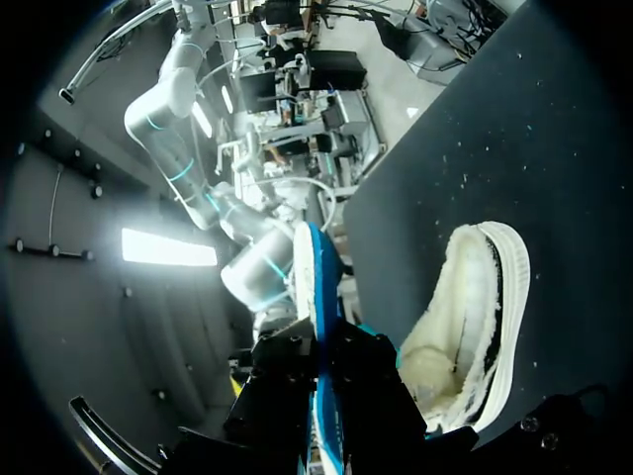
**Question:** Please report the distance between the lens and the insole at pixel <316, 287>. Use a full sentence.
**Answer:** In this image, the depth of the insole at pixel <316, 287> is roughly 9.9 centimetres.

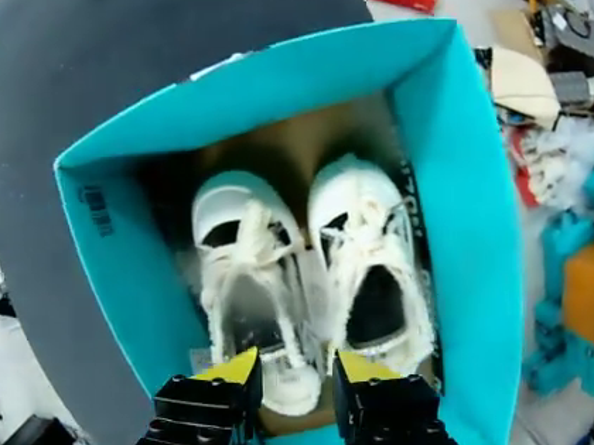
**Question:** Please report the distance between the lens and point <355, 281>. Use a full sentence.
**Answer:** In this image, the depth of point <355, 281> is roughly 22.7 centimetres.

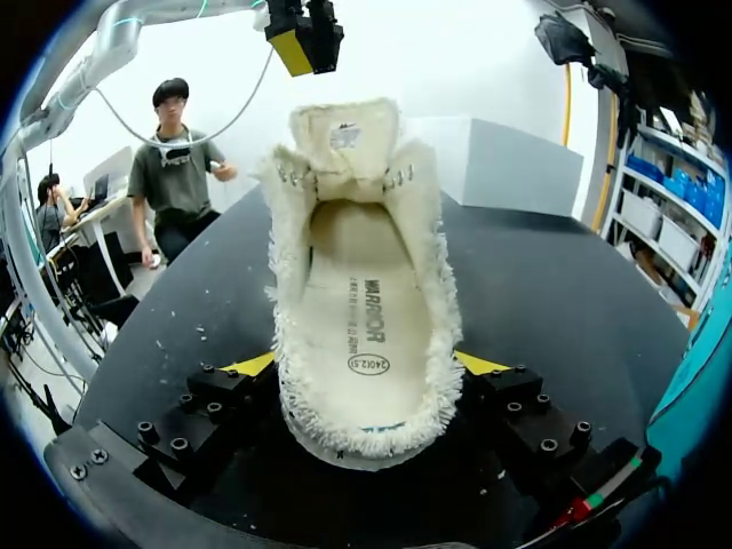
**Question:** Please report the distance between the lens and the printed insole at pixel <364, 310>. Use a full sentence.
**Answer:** In this image, the depth of the printed insole at pixel <364, 310> is roughly 12.0 centimetres.

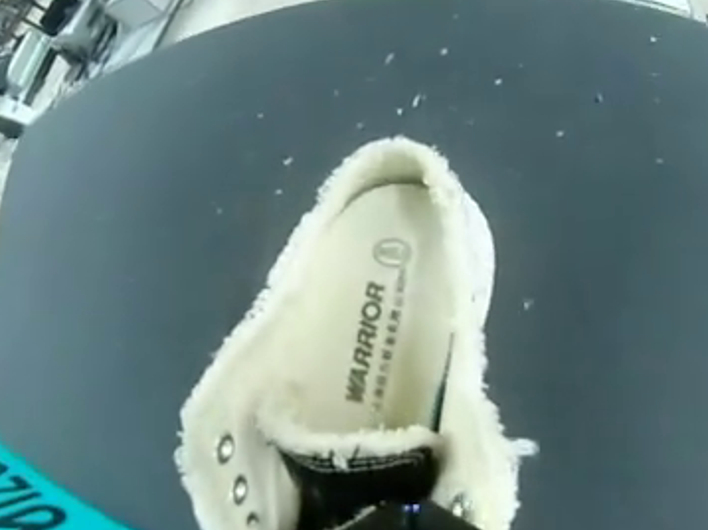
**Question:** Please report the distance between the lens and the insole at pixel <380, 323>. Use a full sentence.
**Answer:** In this image, the depth of the insole at pixel <380, 323> is roughly 17.1 centimetres.

